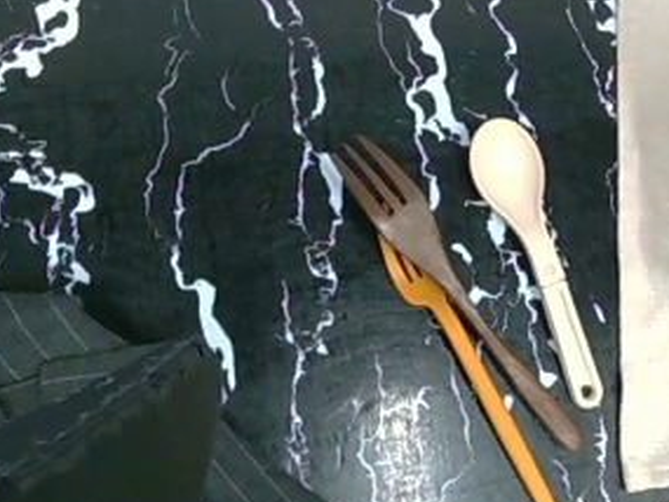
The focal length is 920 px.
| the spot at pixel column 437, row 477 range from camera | 39cm. |
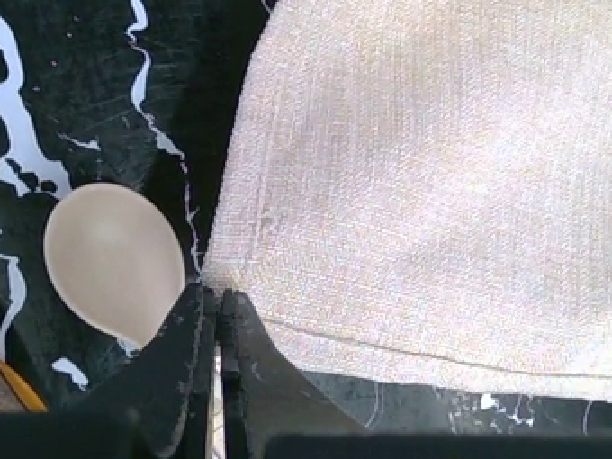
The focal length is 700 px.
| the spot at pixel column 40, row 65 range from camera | 18cm. |
